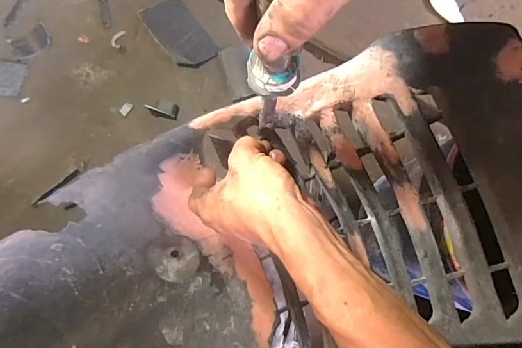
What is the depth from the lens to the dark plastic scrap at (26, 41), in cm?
54.3
